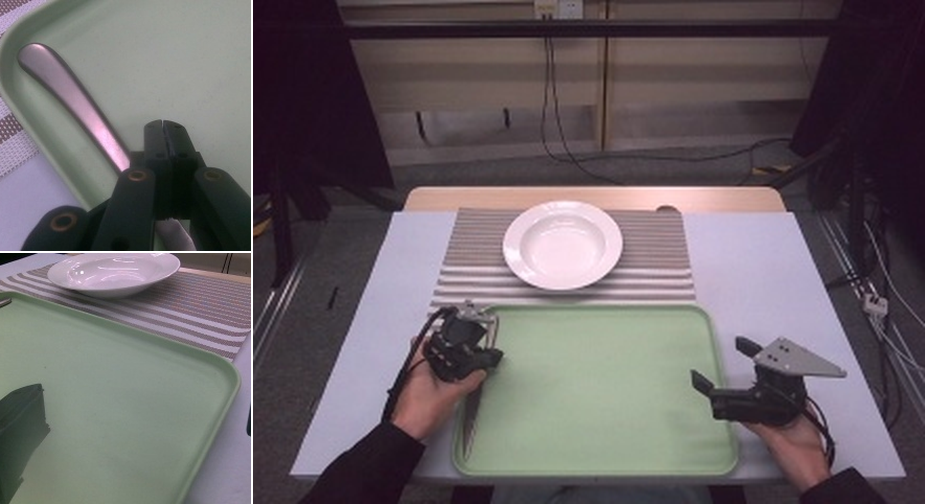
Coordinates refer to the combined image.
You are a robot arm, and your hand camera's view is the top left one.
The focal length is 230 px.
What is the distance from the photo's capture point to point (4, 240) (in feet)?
0.349

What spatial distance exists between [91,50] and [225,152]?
0.091 metres

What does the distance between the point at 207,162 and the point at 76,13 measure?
0.111 metres

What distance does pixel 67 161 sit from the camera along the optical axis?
0.362 ft

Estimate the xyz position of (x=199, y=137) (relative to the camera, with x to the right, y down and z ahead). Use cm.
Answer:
(3.8, 0.6, 11.6)

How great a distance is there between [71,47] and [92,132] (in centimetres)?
5.1

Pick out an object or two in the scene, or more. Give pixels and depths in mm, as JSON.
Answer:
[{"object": "metal utensil handle", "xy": [75, 98], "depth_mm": 120}]

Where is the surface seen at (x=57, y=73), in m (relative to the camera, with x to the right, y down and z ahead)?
(-0.036, -0.028, 0.123)

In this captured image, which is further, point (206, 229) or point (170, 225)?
point (170, 225)

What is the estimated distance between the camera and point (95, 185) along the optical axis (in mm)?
109

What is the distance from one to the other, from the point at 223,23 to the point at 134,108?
78 mm

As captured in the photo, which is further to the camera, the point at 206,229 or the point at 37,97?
the point at 37,97

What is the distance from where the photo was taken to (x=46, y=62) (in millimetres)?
124

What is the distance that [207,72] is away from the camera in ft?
0.412

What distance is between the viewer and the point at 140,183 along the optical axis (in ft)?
0.206

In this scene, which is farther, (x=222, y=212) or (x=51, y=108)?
(x=51, y=108)

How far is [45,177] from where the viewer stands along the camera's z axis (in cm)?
11.4

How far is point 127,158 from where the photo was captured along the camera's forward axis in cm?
11.1
